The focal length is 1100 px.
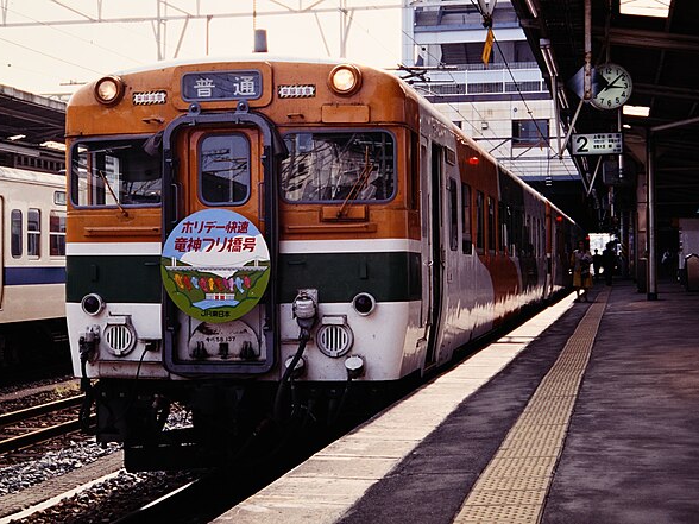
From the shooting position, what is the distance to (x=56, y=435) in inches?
415

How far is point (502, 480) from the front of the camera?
5702mm

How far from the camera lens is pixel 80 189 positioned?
7763mm

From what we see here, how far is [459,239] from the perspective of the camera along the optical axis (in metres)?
10.6

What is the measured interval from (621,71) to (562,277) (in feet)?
49.0

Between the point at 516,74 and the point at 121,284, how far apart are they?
2163 inches

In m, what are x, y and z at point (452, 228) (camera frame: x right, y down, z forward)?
(0.95, -0.31, 10.13)

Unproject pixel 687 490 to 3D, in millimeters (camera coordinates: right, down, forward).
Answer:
(1652, 1115, 5373)

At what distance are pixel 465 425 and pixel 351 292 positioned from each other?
4.20 ft

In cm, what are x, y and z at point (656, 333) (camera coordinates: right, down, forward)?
(437, 101, 1565)

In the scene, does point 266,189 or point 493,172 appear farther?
point 493,172

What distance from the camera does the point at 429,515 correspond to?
508cm

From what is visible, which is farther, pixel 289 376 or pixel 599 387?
pixel 599 387

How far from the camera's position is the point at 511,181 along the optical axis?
1657 centimetres

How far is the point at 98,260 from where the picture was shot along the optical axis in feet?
25.1

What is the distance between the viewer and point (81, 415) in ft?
24.1

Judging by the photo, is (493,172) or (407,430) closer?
(407,430)

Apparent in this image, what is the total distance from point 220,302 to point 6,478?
283 centimetres

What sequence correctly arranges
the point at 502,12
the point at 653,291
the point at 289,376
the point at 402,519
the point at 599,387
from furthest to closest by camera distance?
the point at 502,12 > the point at 653,291 > the point at 599,387 > the point at 289,376 > the point at 402,519

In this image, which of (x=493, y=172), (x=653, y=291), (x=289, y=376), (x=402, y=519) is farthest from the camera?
(x=653, y=291)

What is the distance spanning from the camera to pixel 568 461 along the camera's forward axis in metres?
6.13

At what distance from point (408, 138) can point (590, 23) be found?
7.15 metres

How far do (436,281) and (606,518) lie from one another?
447cm
